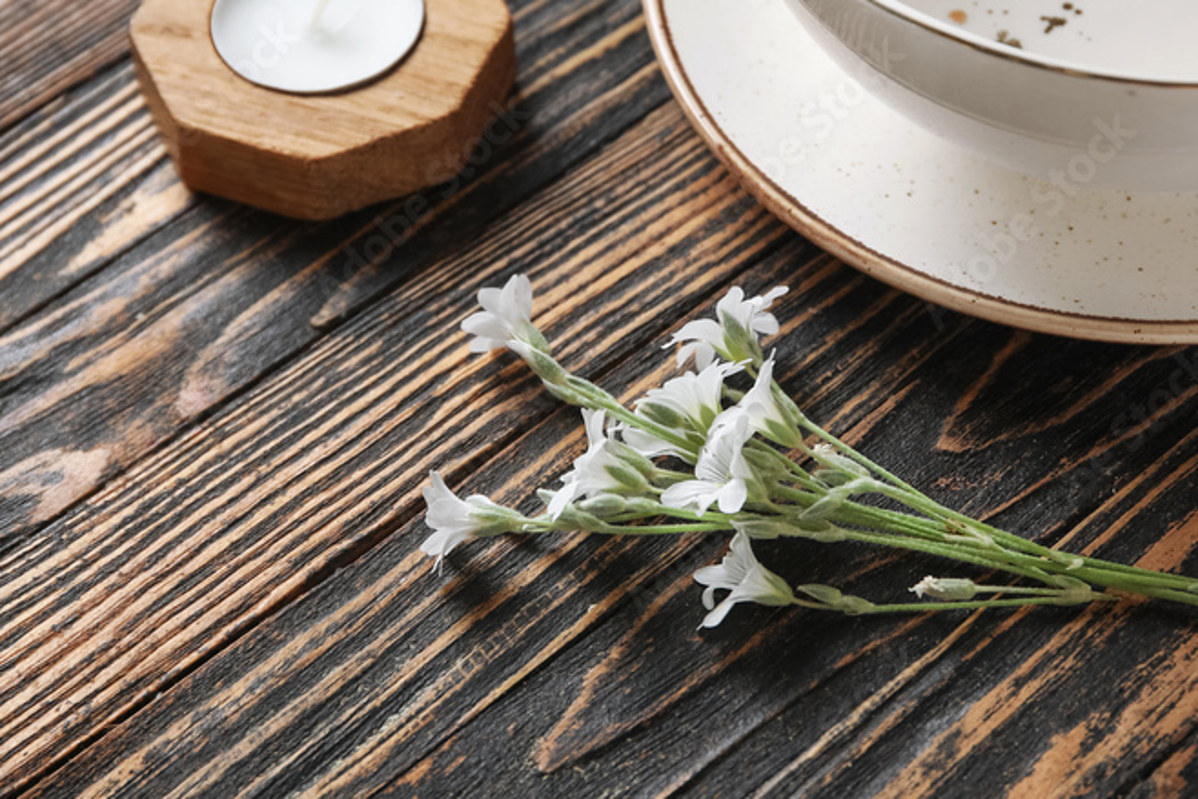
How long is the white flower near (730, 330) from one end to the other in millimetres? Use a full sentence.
The actual length of the white flower near (730, 330) is close to 22 millimetres.
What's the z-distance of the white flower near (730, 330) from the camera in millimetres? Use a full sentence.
From where the picture was taken, the white flower near (730, 330) is about 353 millimetres away.
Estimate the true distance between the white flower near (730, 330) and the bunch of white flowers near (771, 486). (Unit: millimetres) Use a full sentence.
From the white flower near (730, 330) to the bunch of white flowers near (771, 486) it is 27 millimetres.
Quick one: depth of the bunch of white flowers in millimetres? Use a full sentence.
Relative to the camera, the bunch of white flowers sits at a depth of 345 millimetres.
